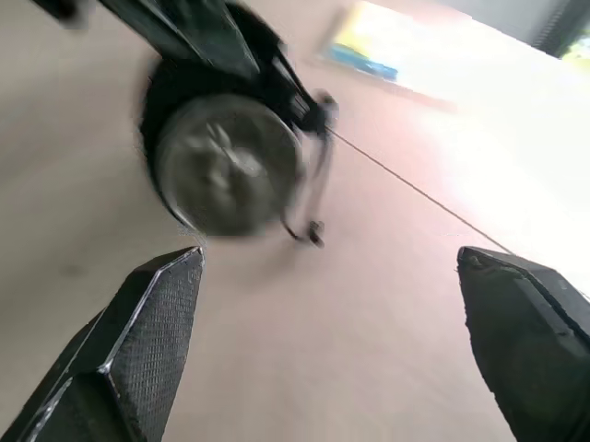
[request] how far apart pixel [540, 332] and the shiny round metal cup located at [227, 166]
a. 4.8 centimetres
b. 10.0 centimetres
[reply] b.
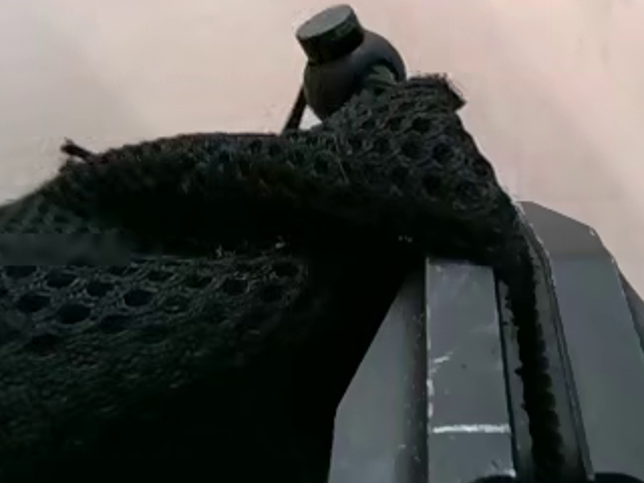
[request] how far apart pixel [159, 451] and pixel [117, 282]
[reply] 1.7 centimetres
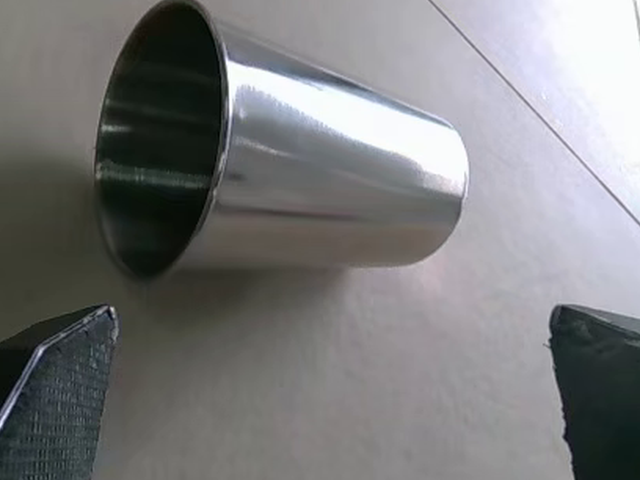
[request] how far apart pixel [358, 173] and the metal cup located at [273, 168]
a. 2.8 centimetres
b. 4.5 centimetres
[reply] a.
